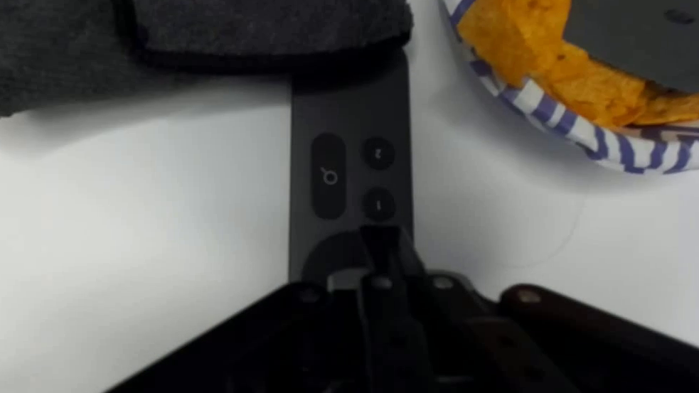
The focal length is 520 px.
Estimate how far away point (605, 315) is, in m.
0.113
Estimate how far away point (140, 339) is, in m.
0.173
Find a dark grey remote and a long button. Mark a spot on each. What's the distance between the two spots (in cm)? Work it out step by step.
Dark grey remote: at (353, 173), depth ≈ 19.2 cm
Long button: at (328, 190), depth ≈ 18.9 cm
Offset across the image ≈ 1.2 cm
Depth offset = 19.2 − 18.9 = 0.3 cm
Straight-line distance = √(offset across the image² + depth offset²) = √(1.2² + 0.3²) = 1.2 cm
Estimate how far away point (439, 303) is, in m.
0.118
